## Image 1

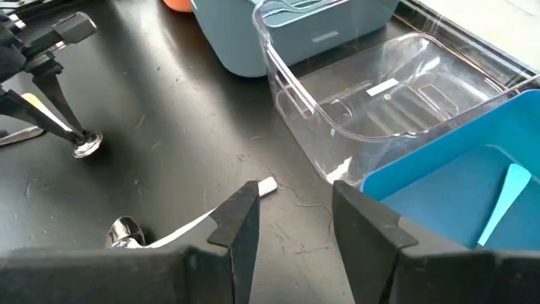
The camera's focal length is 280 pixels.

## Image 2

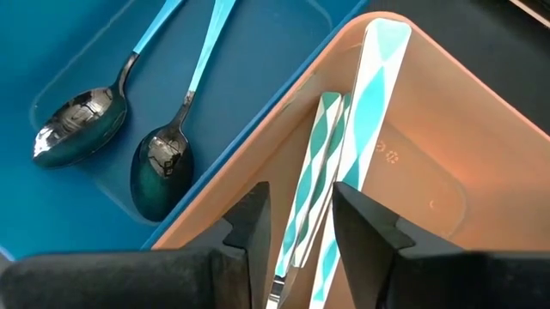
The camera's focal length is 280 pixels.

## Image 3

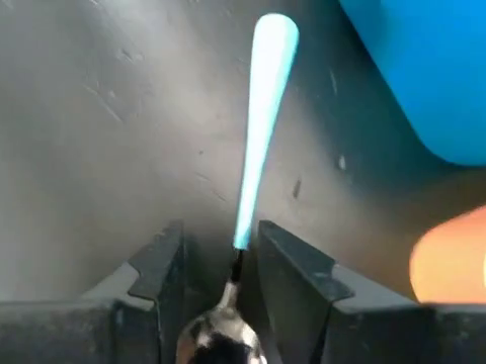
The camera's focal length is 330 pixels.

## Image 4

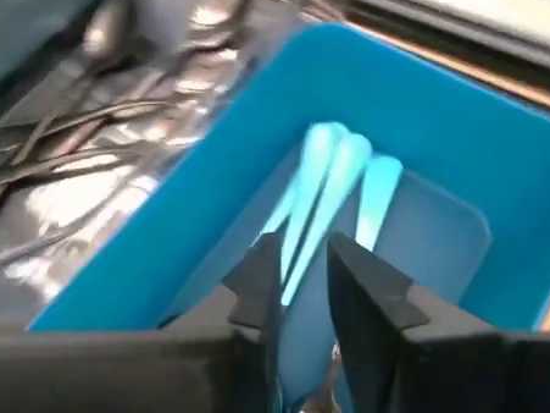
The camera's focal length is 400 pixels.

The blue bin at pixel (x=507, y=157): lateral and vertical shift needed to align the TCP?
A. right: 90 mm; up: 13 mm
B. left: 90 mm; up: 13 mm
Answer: A
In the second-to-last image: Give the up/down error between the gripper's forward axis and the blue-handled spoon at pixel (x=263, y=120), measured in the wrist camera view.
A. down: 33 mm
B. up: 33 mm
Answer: B
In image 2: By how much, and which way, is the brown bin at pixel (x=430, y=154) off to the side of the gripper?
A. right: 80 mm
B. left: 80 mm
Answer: A
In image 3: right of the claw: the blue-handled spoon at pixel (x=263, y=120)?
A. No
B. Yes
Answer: B
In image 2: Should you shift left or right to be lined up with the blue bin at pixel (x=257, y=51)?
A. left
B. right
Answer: A
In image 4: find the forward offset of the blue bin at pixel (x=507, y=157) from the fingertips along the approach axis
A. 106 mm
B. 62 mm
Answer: B
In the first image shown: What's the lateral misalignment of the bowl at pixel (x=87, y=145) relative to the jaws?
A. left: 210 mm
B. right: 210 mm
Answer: A
